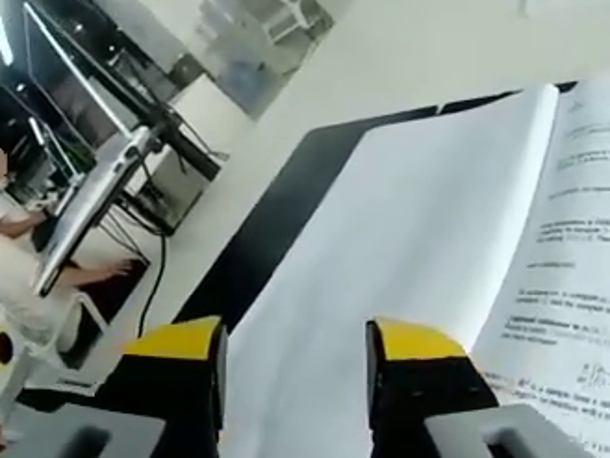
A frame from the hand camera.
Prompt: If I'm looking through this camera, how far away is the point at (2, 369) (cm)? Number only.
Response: 18.7

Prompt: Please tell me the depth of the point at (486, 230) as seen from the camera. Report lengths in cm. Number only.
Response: 17.6

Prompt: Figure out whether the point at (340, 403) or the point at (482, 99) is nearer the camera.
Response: point at (340, 403)

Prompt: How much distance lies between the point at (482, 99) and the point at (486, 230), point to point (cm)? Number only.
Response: 12.3

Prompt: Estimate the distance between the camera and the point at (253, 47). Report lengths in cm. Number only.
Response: 342.0

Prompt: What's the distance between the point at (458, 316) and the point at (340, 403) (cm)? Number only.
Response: 6.9

